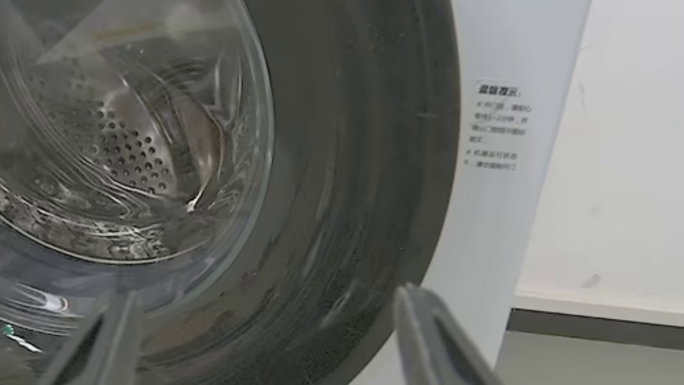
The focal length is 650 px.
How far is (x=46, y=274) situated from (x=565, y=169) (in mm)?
770

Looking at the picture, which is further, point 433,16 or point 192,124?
point 192,124

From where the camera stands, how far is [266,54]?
34.9 cm

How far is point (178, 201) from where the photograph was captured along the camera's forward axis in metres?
0.441

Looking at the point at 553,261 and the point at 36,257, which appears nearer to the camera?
the point at 36,257

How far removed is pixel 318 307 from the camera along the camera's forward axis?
14.93 inches

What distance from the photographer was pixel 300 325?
38.6cm

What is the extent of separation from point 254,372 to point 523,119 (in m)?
0.217

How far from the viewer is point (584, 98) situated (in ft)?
3.152

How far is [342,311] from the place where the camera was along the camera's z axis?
0.373 meters

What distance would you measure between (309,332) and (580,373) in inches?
29.89

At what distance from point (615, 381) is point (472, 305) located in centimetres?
70.8

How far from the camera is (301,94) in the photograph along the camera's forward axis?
351 mm

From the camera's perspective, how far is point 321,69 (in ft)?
1.124

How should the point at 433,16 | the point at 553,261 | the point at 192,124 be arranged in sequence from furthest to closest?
1. the point at 553,261
2. the point at 192,124
3. the point at 433,16

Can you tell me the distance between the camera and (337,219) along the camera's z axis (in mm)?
363

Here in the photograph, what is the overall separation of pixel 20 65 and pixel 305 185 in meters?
0.216

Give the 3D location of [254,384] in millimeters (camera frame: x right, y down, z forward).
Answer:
(-56, 122, 403)

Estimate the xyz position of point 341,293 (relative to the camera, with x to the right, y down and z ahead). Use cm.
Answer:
(-0.1, 5.8, 37.2)

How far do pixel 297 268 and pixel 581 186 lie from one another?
739 millimetres

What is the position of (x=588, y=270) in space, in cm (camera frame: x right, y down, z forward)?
(38.0, 12.5, 106.5)

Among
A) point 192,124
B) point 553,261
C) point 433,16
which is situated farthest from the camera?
point 553,261

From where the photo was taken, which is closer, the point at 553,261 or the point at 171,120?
the point at 171,120
